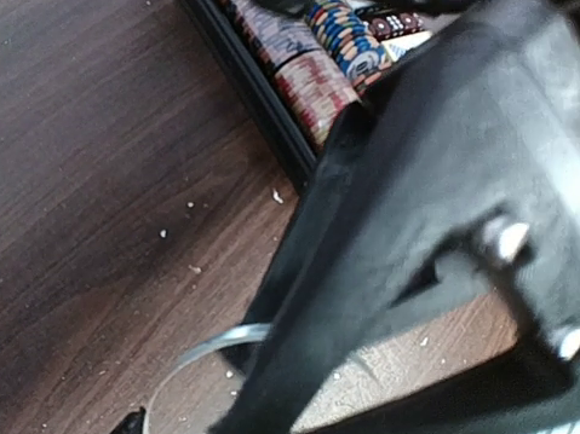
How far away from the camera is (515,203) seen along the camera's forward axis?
4.3 cm

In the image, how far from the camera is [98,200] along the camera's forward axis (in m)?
0.196

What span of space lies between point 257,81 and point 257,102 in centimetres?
1.3

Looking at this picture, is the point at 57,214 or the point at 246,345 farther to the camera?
the point at 57,214

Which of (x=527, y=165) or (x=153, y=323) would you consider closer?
(x=527, y=165)

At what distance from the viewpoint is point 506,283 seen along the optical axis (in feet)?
0.163

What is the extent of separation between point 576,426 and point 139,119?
1.356 feet

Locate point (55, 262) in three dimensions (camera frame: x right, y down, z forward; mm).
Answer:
(-117, 23, 180)

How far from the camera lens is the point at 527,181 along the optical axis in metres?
0.041

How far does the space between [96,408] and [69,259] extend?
2.97 inches

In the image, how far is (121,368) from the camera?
17.7 cm

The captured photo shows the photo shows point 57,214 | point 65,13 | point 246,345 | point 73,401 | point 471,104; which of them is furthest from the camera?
point 65,13

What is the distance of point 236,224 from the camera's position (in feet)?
0.712

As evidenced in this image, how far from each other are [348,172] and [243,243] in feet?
0.423

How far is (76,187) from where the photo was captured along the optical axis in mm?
193

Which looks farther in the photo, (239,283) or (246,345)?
(239,283)

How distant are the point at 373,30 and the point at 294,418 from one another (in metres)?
0.251

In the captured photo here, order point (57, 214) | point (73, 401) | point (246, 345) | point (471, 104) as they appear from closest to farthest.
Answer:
1. point (471, 104)
2. point (246, 345)
3. point (73, 401)
4. point (57, 214)

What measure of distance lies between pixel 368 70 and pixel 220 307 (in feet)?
0.532

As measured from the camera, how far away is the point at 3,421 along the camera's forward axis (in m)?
0.148

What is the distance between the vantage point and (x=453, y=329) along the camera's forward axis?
0.245 metres

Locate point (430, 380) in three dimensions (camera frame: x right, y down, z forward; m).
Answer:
(0.088, 0.100, 0.229)

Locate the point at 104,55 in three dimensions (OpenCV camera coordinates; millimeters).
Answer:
(-112, -101, 219)
